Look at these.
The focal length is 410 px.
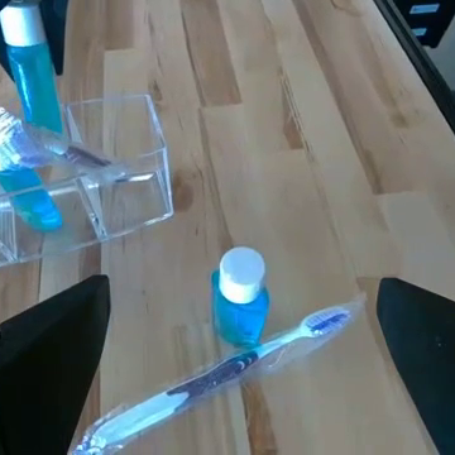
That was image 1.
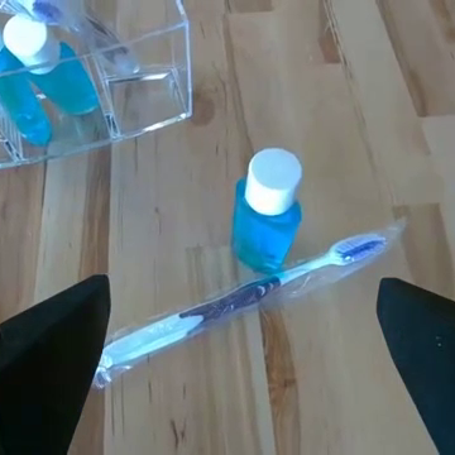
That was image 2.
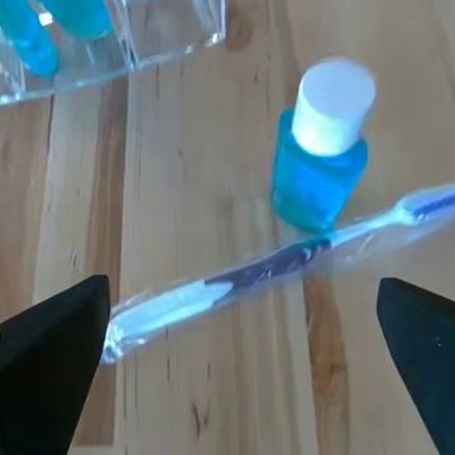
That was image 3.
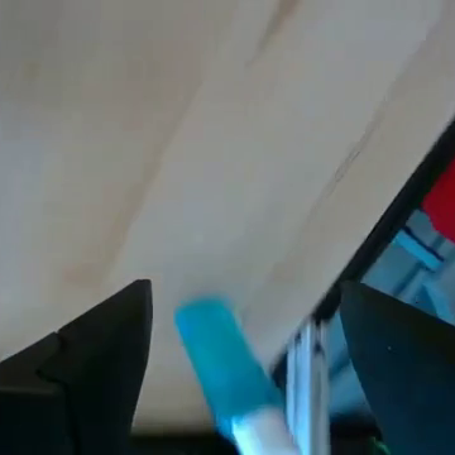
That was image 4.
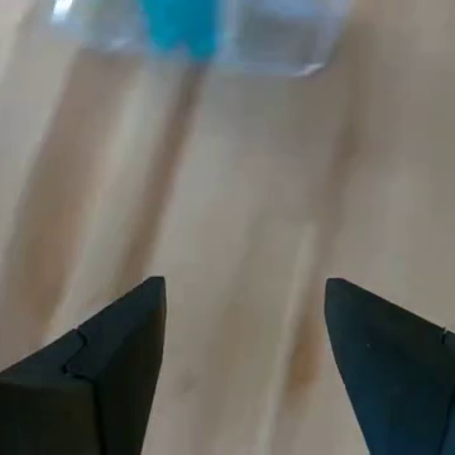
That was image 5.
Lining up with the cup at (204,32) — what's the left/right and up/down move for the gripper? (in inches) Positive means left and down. [+0.5, -3.3]
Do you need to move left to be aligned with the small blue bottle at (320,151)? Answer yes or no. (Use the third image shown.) no
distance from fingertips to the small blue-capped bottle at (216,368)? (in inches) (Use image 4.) 3.5
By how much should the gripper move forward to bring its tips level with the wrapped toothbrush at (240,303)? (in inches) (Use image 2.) 4.6
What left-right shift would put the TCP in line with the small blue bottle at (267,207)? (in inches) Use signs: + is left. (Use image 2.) -0.7
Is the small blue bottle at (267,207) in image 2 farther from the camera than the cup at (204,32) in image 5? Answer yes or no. no
